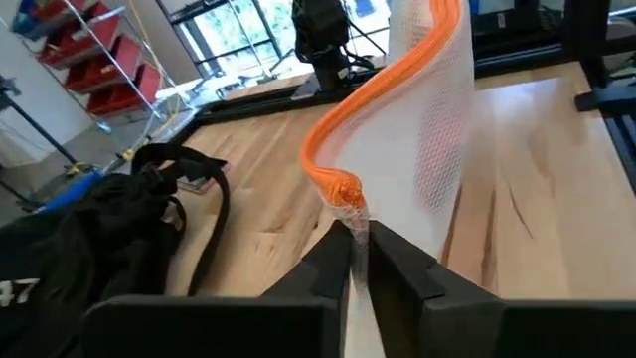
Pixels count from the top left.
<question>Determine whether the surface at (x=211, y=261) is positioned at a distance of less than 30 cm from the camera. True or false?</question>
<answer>false</answer>
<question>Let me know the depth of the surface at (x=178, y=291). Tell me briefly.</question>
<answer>Its depth is about 36.6 cm.</answer>
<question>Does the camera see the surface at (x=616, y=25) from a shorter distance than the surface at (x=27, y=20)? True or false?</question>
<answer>true</answer>
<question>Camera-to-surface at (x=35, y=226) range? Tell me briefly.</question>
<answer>The surface at (x=35, y=226) sits about 43.9 cm away.</answer>
